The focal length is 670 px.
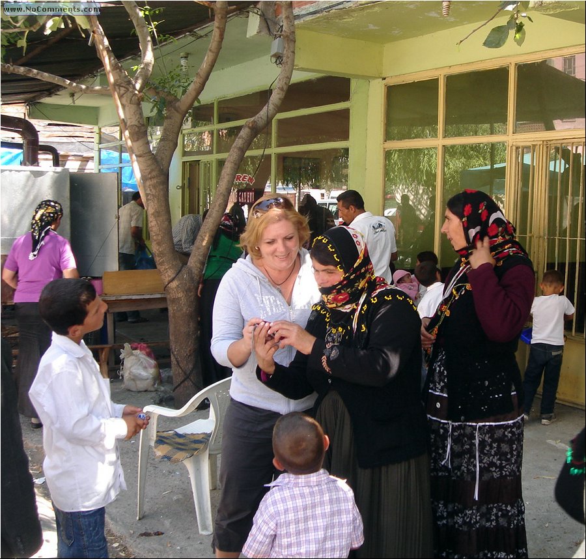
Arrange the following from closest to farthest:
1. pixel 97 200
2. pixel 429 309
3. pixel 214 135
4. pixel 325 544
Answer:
pixel 325 544 < pixel 429 309 < pixel 97 200 < pixel 214 135

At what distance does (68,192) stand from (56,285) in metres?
5.44

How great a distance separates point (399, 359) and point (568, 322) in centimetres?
438

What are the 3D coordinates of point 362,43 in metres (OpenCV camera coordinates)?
(0.79, -2.67, 7.63)

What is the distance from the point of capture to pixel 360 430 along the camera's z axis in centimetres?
257

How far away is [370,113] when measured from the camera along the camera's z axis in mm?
8133

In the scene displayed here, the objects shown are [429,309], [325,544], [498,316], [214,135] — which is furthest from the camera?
[214,135]

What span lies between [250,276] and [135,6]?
3.15 m

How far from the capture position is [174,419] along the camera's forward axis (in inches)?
232

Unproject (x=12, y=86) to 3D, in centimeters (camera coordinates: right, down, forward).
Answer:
(-444, -305, 1066)

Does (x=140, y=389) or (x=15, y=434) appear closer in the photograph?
(x=15, y=434)

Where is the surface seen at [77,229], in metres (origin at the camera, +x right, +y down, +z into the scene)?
(-2.57, -0.59, 8.03)

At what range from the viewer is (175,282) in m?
5.64

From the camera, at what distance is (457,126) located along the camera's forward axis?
7309 millimetres

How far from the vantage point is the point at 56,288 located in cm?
273

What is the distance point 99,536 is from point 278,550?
0.93m

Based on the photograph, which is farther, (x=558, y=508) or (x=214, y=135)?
(x=214, y=135)

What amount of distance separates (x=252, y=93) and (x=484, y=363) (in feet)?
28.0

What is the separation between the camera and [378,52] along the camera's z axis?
308 inches

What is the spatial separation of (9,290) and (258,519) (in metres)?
5.50

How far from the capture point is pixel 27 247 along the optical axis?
5840mm

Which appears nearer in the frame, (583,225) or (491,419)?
(491,419)

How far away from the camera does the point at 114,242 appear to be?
787 cm
